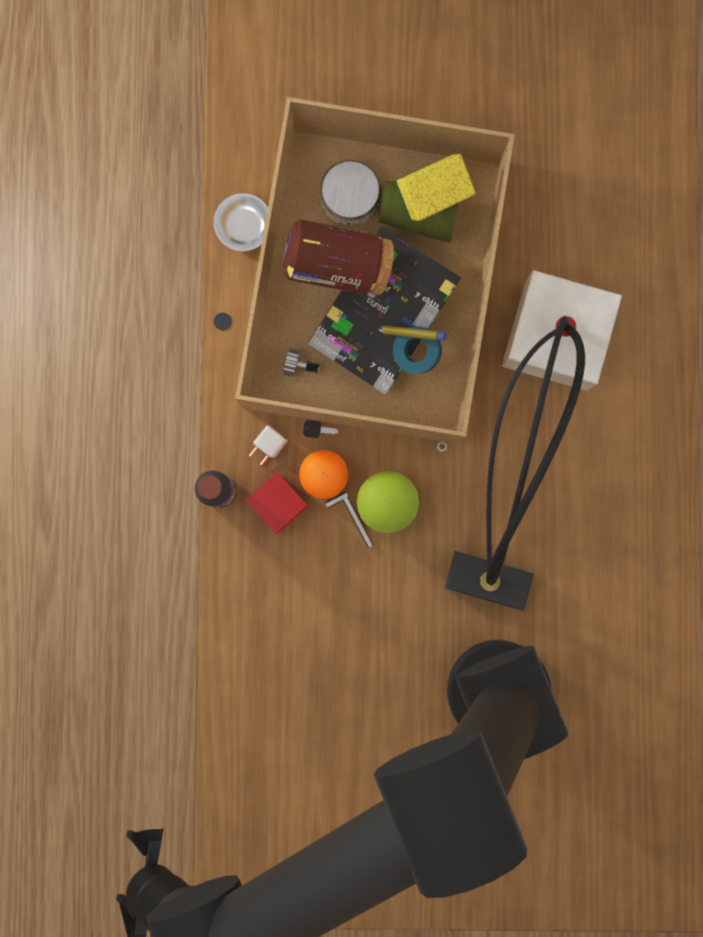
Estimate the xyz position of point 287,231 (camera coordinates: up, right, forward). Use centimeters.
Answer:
(33.0, -8.8, 173.1)

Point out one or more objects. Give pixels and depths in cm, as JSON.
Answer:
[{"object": "can", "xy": [350, 192], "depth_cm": 169.9}, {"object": "key", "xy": [316, 429], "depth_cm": 171.5}]

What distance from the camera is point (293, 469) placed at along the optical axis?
171.5cm

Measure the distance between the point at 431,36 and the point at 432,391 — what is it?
0.502 metres

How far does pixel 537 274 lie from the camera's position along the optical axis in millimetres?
1653

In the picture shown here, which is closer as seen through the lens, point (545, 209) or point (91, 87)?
point (545, 209)

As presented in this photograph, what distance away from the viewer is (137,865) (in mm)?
2278

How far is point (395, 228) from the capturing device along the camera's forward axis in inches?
68.18

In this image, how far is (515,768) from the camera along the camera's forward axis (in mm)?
1276

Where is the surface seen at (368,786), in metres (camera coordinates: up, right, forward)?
(-0.431, 0.023, 1.690)

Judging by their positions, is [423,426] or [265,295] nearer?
[423,426]

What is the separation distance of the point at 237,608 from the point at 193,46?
120.4 cm

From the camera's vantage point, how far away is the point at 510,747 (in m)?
1.277

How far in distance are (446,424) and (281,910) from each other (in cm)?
73.5

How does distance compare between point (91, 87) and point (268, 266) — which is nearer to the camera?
point (268, 266)

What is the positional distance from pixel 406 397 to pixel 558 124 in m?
0.439

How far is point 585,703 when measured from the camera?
1.698 meters

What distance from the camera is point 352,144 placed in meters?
1.739
